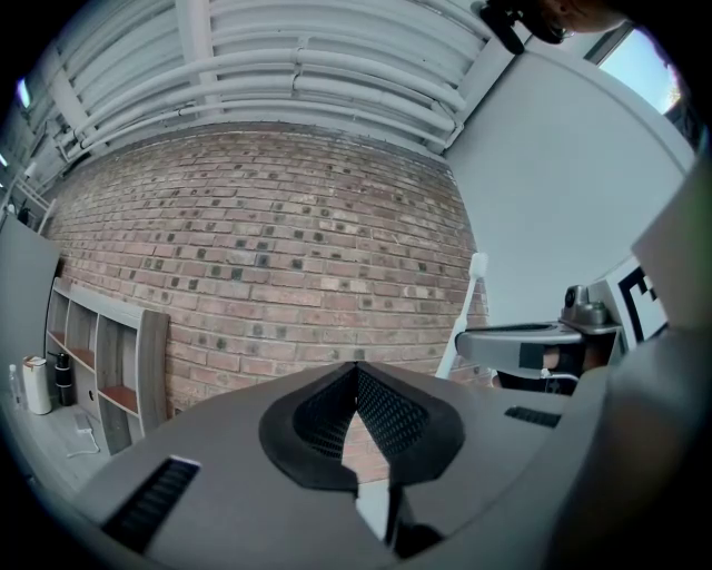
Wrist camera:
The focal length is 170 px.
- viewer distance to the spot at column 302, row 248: 57.4 centimeters
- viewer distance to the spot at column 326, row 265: 58.1 centimeters
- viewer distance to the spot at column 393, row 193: 77.6 centimeters
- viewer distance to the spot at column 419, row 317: 62.2 centimeters
